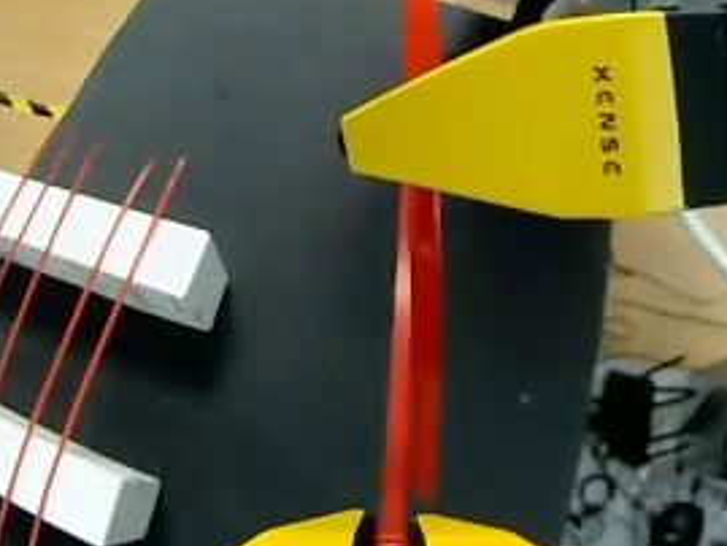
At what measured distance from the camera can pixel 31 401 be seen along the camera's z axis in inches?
20.25

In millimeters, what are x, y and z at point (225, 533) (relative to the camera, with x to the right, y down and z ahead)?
(-132, 245, 490)

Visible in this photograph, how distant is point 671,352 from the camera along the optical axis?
1377 millimetres

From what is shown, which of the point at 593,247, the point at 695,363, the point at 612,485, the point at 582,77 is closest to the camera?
the point at 582,77

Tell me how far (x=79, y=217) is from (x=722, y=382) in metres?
1.23

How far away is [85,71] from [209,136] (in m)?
1.30

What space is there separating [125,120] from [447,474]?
54.4 cm

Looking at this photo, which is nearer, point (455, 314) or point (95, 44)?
point (455, 314)

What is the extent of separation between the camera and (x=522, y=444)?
1.765 feet

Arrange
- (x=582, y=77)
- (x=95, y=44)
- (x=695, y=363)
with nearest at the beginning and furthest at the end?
(x=582, y=77)
(x=695, y=363)
(x=95, y=44)

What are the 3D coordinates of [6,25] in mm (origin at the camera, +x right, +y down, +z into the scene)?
(-1340, -908, 1682)

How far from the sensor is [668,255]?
4.893 ft

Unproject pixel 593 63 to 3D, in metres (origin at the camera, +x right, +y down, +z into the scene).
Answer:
(0.028, -0.026, 0.062)

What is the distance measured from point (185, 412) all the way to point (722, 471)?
3.526 ft

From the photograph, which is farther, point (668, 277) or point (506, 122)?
point (668, 277)

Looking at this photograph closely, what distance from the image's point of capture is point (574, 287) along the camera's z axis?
1.978 feet

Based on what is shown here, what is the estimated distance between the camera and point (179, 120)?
0.65 meters

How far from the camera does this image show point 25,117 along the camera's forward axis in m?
1.54

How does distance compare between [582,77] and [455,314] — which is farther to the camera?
[455,314]

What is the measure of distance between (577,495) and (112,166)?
1.11 meters

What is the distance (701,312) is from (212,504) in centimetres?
144.9

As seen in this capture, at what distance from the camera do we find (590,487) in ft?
3.74

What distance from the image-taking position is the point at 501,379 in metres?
0.56
